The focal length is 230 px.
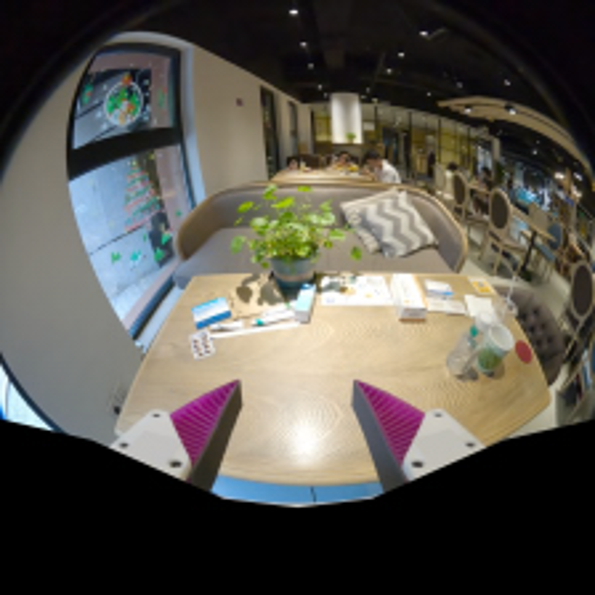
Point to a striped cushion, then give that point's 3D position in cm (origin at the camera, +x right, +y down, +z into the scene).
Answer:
[394, 219], at (58.2, -46.8, 126.3)

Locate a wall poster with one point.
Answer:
(120,107)

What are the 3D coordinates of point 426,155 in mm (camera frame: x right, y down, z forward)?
(3433, -3780, 4609)

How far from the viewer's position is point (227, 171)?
1997 mm

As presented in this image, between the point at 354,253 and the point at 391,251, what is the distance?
0.706 metres

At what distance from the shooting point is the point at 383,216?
4.201 ft

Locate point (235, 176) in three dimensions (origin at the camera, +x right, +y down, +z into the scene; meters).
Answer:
(-0.676, -1.290, 2.197)

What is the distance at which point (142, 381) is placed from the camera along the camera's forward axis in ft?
1.482

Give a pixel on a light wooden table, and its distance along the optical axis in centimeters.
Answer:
[298,359], 50.4 centimeters

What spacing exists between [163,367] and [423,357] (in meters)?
0.632

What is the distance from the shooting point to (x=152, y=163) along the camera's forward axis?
3.613 feet

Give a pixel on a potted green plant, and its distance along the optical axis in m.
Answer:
(288,235), 0.586 m

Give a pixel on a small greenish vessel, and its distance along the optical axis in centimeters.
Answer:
[487, 346], 38.9 centimeters

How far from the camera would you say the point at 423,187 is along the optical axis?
4558 millimetres

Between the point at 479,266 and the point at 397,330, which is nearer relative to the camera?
the point at 397,330

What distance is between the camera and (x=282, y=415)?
15.74 inches

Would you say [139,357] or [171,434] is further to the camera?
[139,357]

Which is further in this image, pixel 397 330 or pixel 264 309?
pixel 264 309

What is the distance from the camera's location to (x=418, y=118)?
401.1 cm

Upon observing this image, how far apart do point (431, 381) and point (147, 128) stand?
73.35 inches

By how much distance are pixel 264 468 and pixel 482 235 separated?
4.221 metres

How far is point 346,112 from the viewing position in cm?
371.4
